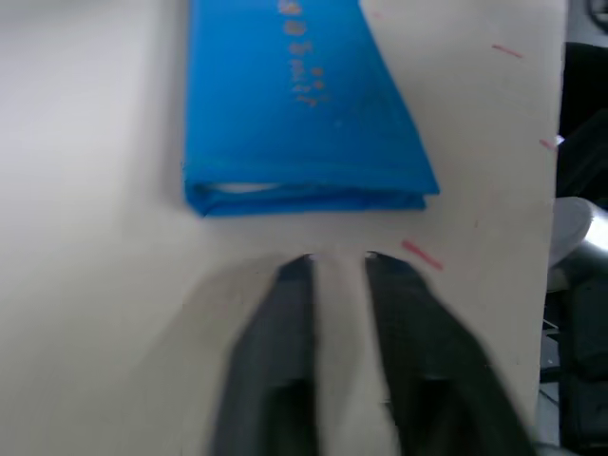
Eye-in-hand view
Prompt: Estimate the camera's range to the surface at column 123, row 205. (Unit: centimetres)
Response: 12.3 centimeters

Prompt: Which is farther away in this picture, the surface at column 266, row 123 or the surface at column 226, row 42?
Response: The surface at column 226, row 42

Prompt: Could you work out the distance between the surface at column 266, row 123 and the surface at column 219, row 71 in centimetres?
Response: 3.1 centimeters

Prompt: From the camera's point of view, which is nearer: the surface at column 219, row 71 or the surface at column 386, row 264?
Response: The surface at column 386, row 264

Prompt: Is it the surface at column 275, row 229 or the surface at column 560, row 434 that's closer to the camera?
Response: The surface at column 275, row 229

